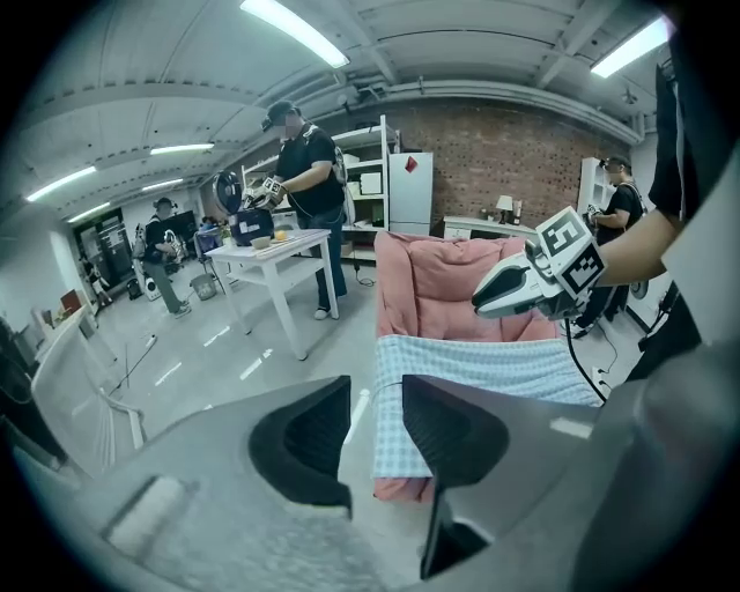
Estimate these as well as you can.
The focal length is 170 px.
Prompt: Depth reading at the garment @ x=486, y=370? Reply in plain English.
Response: The distance between the lens and the garment @ x=486, y=370 is 0.406 metres.

Prompt: From this vantage point, how far off is the spot at pixel x=423, y=443? Reply in plain English.
Response: The spot at pixel x=423, y=443 lies at roughly 0.077 metres from the camera.

Prompt: How far from the camera would you say the spot at pixel x=334, y=309 is? Reply in plain English.
Response: Relative to the camera, the spot at pixel x=334, y=309 sits at a depth of 1.532 metres.

Prompt: Please compare the spot at pixel x=340, y=350 and the spot at pixel x=357, y=248 and say which is nearer to the camera. Reply in plain English.
Response: Of the spot at pixel x=340, y=350 and the spot at pixel x=357, y=248, the shallower in depth is the spot at pixel x=340, y=350.

Prompt: Please tell me the depth of the spot at pixel x=288, y=152 as seen from the camera. Reply in plain English.
Response: Along the camera's viewing axis, the spot at pixel x=288, y=152 is 1.063 metres out.

Prompt: What's the as-the-crow-flies distance from the spot at pixel x=288, y=152 to the spot at pixel x=481, y=302? Reply in plain English.
Response: The estimated distance from the spot at pixel x=481, y=302 to the spot at pixel x=288, y=152 is 1.580 metres.

